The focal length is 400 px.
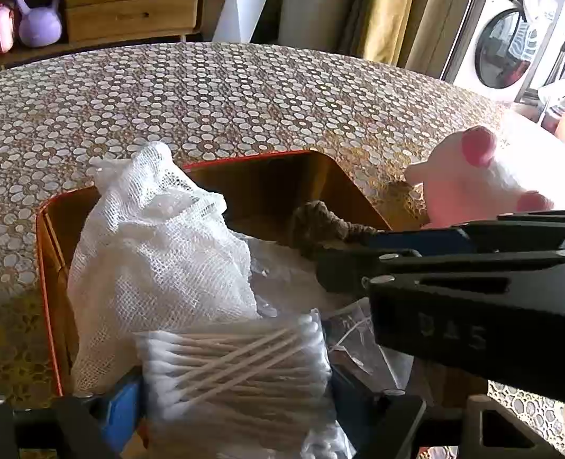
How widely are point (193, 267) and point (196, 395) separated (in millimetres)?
56

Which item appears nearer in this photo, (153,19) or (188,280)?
(188,280)

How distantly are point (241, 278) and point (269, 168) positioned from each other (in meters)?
0.101

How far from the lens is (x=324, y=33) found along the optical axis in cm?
157.0

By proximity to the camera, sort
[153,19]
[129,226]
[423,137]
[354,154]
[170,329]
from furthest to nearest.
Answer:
[153,19] > [423,137] > [354,154] > [129,226] > [170,329]

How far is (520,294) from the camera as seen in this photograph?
3.11 inches

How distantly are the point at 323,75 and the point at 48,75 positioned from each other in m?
0.351

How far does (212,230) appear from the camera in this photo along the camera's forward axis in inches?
7.07

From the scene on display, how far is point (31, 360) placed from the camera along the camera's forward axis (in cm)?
18.0

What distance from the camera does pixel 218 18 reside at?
4.778 ft

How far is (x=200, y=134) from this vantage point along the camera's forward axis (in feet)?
1.164

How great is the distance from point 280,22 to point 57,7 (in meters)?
0.972

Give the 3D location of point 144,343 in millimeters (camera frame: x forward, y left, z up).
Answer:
(125, 47, -39)

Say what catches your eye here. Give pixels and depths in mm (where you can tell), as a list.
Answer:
- orange-rimmed wooden box [258, 163]: 239 mm
- brown braided rope [321, 229]
- white mesh bag [157, 255]

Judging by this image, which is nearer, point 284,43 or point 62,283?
point 62,283

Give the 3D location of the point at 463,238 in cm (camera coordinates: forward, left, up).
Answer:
(14.9, -7.3, -0.2)

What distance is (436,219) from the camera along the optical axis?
0.292 metres

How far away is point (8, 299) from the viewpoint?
0.202 metres
